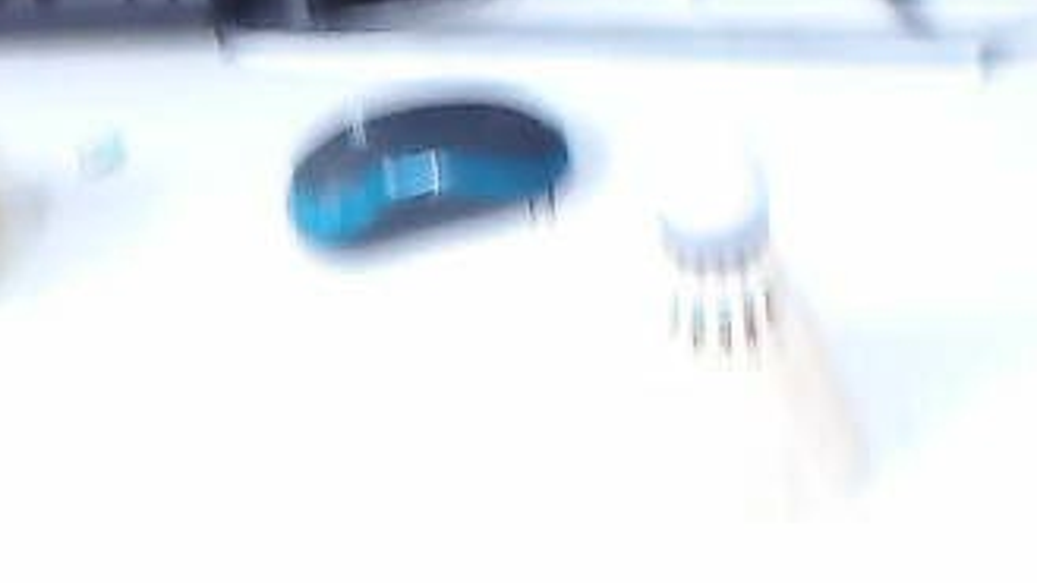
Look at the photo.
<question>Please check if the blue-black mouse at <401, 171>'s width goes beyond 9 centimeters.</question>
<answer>no</answer>
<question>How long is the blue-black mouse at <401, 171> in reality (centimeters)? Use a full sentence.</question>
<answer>Tip to tip, the blue-black mouse at <401, 171> measures about 9.2 centimeters.</answer>
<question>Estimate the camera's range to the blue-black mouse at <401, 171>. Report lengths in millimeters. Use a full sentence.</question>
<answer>Along the camera's viewing axis, the blue-black mouse at <401, 171> is 463 millimeters out.</answer>
